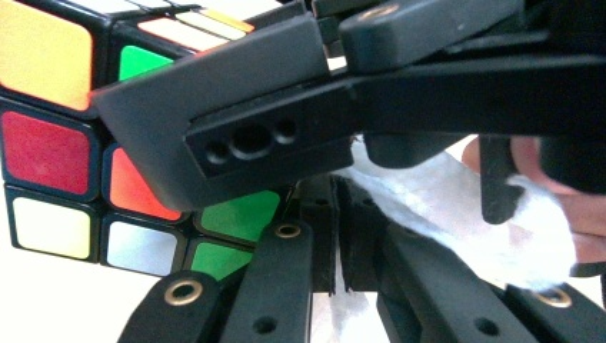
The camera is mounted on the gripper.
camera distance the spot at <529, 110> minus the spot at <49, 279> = -4.5 inches
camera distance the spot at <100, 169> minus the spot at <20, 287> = -3.4 inches
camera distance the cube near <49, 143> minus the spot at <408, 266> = -0.9 inches
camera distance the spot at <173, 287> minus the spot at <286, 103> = 1.2 inches
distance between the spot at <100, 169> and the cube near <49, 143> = 0.3 inches
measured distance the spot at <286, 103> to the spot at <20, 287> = 6.7 inches
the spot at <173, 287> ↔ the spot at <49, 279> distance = 4.7 inches
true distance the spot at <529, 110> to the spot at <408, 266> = 1.9 inches
